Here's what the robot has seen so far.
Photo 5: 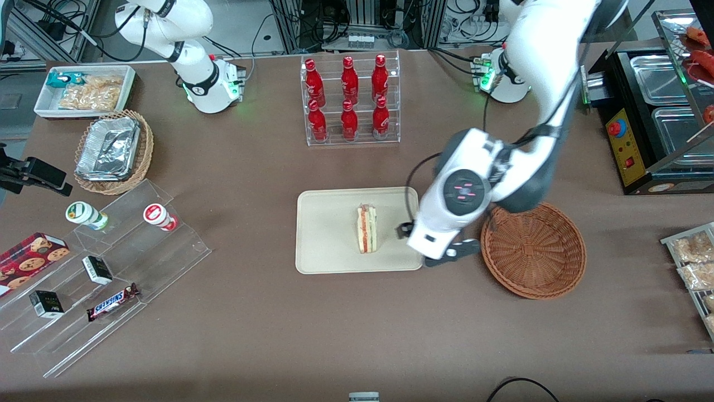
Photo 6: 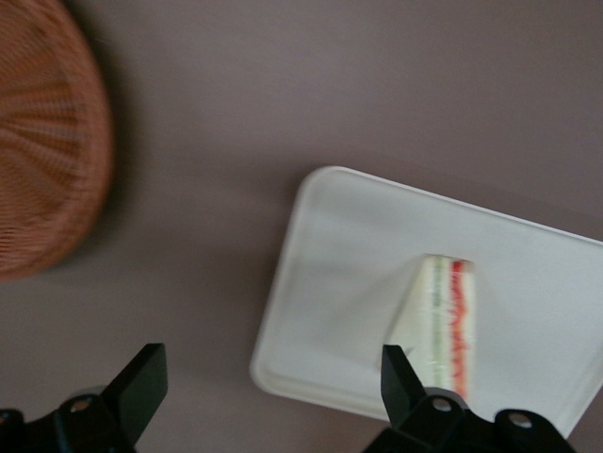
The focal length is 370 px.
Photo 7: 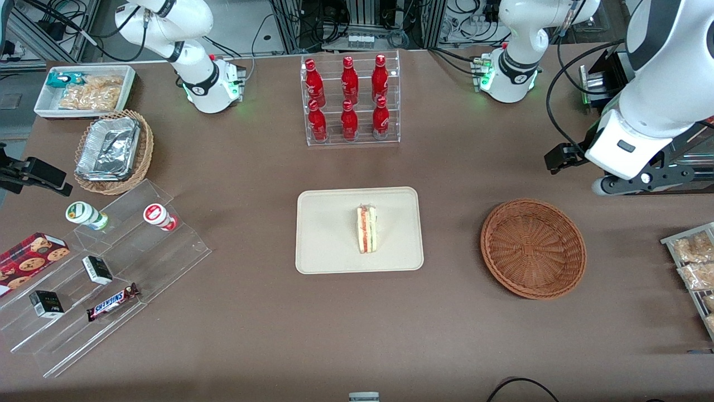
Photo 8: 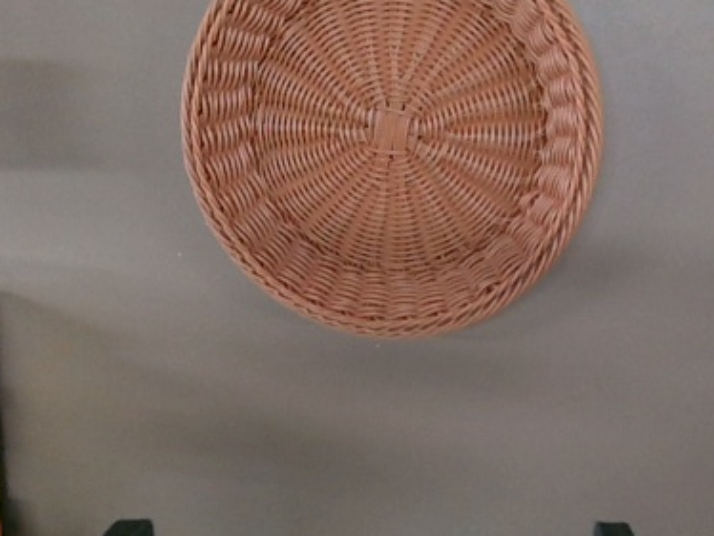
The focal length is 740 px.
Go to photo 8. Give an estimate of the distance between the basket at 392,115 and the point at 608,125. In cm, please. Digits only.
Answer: 15.8
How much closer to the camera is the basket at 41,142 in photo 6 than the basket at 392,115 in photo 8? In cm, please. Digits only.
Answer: 22.0
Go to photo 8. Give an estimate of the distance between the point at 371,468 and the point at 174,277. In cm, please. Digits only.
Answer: 23.0
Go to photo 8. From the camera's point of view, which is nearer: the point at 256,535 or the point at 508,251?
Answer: point at 508,251
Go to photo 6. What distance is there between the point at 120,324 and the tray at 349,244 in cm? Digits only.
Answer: 26.4
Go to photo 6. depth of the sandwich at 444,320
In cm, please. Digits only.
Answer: 32.6
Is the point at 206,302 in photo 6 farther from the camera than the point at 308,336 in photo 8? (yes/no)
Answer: no
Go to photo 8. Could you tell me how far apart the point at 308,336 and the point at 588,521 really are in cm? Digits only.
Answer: 28.4
